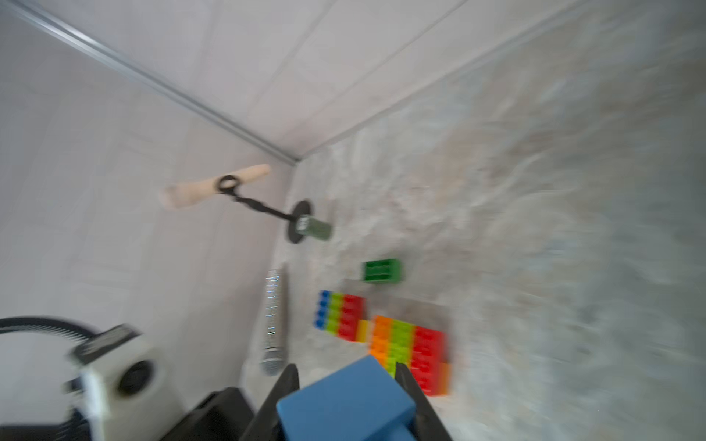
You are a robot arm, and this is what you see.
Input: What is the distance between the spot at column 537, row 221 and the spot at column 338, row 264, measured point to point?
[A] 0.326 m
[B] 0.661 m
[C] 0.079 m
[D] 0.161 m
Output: [A] 0.326 m
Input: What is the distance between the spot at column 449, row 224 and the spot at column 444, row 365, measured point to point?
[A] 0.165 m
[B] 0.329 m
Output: [A] 0.165 m
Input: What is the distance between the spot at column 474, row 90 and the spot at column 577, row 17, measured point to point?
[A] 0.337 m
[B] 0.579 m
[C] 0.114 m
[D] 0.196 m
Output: [C] 0.114 m
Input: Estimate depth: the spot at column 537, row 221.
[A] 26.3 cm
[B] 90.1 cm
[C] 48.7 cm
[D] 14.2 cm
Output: [A] 26.3 cm
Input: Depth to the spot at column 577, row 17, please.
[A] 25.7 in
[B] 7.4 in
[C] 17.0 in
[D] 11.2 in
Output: [D] 11.2 in
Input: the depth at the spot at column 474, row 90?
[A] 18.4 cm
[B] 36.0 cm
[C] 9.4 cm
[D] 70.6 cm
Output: [B] 36.0 cm
